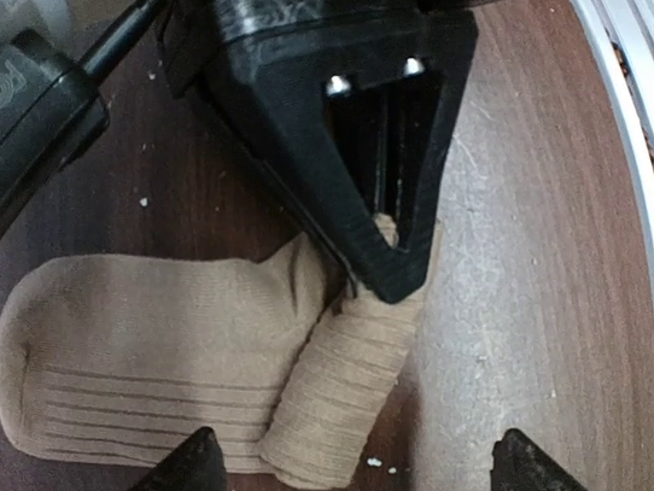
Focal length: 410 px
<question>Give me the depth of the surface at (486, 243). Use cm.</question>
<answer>approx. 13.7 cm</answer>
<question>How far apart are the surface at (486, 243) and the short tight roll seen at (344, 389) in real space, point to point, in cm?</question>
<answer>approx. 7.2 cm</answer>
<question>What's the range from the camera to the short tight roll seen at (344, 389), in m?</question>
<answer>approx. 0.109 m</answer>
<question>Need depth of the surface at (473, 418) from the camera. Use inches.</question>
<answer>approx. 5.0 in</answer>
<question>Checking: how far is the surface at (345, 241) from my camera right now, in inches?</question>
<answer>approx. 3.9 in</answer>
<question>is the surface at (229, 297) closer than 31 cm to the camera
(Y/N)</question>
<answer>Y</answer>
